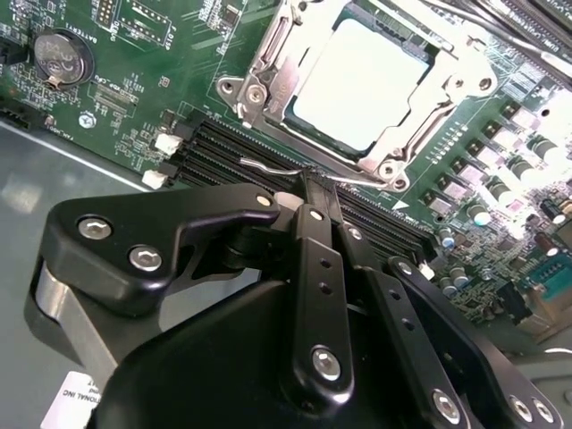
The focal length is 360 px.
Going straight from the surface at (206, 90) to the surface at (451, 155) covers 4.6 in.
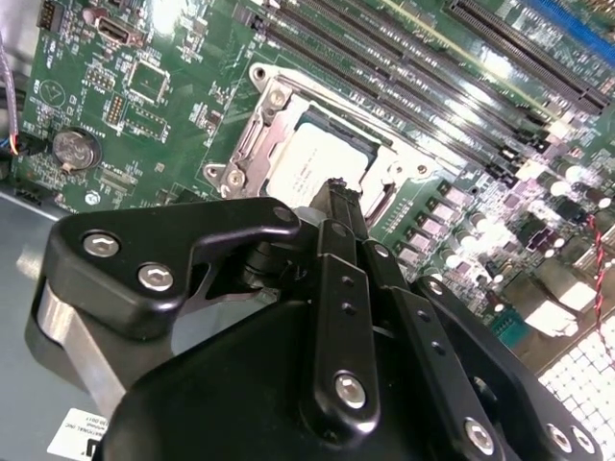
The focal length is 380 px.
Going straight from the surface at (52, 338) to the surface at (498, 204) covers 8.1 in.
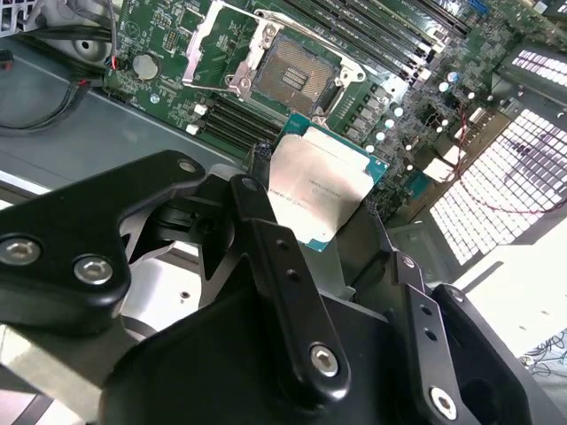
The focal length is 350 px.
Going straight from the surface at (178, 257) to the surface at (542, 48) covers 11.5 in.
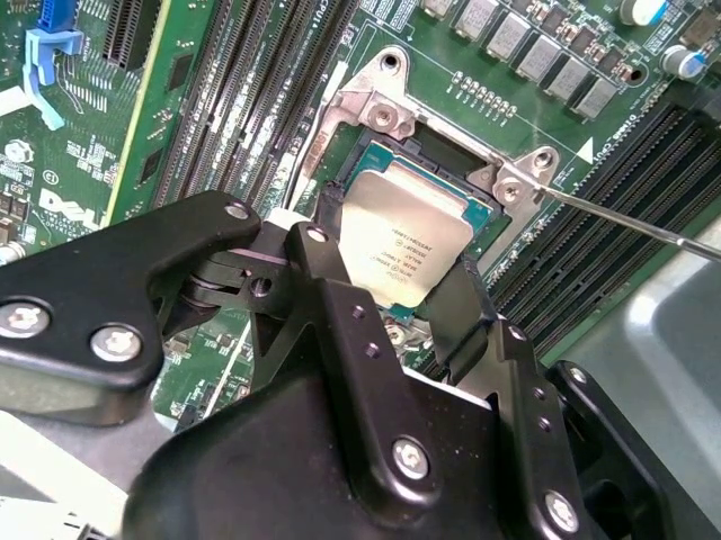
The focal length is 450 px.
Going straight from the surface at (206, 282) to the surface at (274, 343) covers 0.8 in.
